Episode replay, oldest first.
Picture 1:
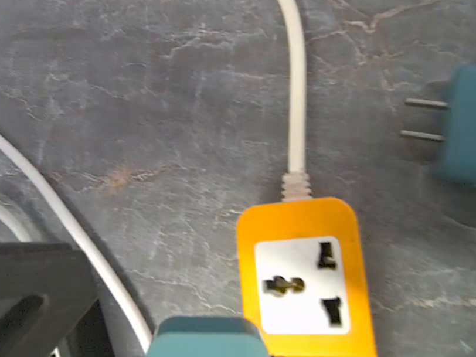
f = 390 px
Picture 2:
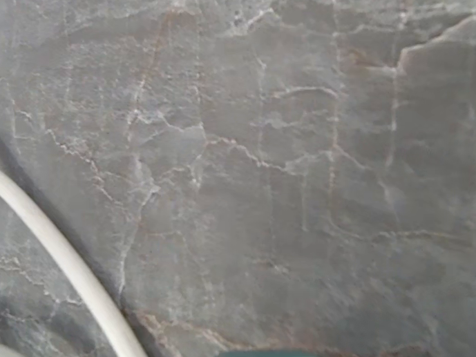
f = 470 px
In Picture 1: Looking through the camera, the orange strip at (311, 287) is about 0.161 m away.
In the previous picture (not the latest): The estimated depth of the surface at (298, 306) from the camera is 0.162 m.
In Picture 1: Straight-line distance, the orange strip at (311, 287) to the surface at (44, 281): 0.098 m.
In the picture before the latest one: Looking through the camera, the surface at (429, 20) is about 0.186 m away.
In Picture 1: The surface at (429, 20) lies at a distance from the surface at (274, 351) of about 0.152 m.
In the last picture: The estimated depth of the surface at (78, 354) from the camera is 0.168 m.
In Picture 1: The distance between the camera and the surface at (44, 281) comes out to 0.110 m.
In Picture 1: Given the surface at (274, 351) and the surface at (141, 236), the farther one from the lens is the surface at (141, 236).
